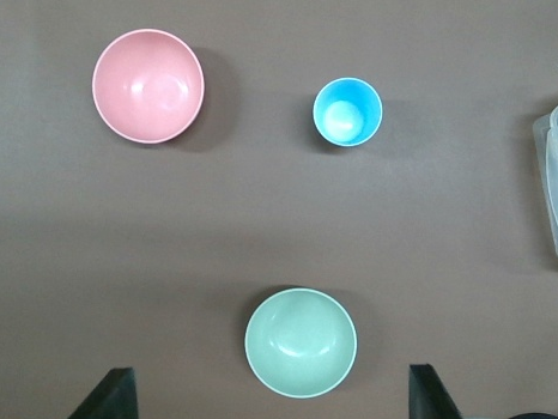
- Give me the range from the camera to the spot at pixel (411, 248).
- Around 23.2 inches.
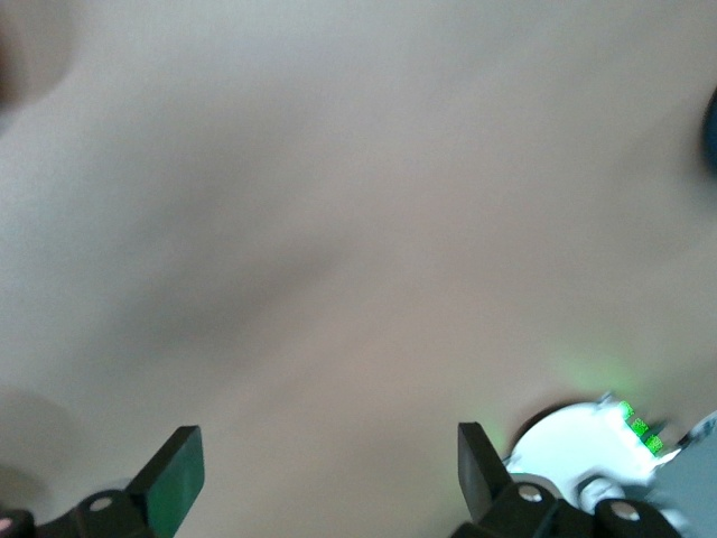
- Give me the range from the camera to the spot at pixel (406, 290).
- Around 16.7 inches.
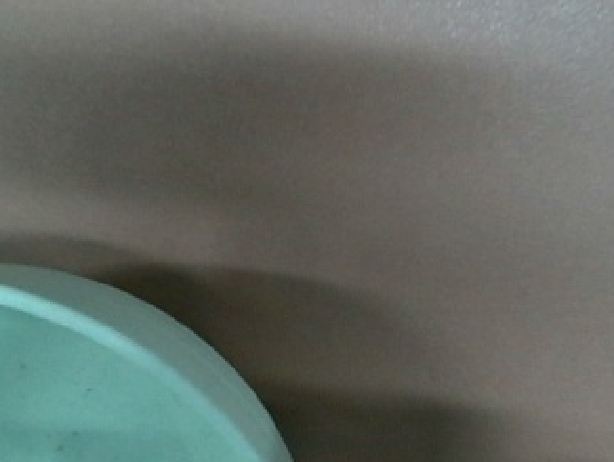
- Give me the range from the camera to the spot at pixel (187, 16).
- Around 6.3 inches.
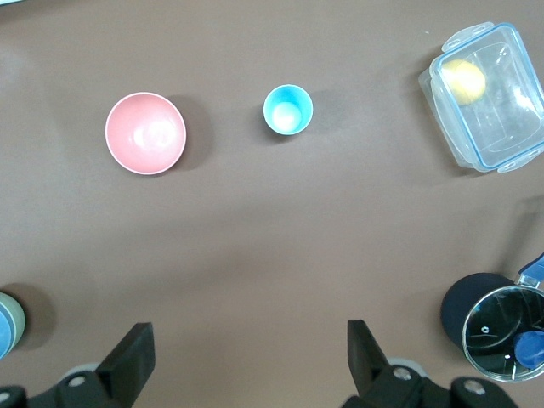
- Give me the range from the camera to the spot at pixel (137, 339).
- Around 5.1 inches.
